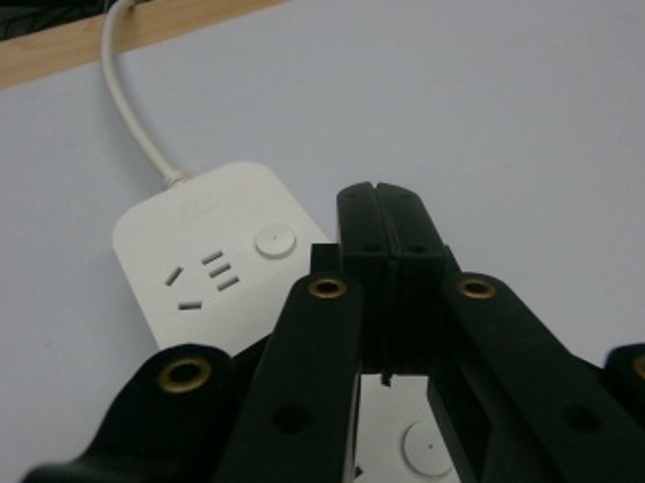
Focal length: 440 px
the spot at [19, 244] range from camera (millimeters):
207
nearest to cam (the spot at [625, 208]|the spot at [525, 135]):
spot at [625, 208]
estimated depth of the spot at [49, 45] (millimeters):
344
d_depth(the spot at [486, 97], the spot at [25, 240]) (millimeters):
51
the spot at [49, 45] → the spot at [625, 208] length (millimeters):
407
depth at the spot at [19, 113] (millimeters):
265
